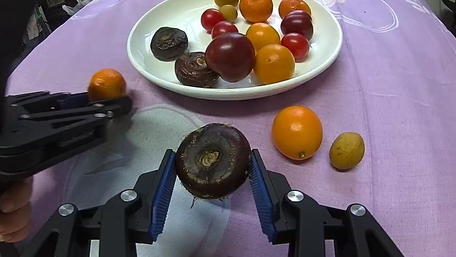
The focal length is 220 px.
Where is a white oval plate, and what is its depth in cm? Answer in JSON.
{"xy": [181, 12], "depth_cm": 31.3}
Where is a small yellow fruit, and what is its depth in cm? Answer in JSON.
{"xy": [347, 152], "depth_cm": 12.4}
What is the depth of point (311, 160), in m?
0.146
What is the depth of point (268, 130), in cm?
17.1
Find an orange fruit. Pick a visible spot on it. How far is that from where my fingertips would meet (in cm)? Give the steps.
Where the fingertips would meet: at (214, 160), depth: about 12.9 cm
Orange fruit: at (296, 128), depth: about 13.5 cm
Ahead = object depth - fingertip depth = 13.5 - 12.9 = 0.6 cm
Right of the fingertips: about 5.4 cm
Down from the fingertips: about -1.8 cm
Distance = sqrt(ahead^2 + right^2 + down^2) = sqrt(0.6^2 + 5.4^2 + (-1.8)^2) = 5.7 cm
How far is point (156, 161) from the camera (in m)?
0.168
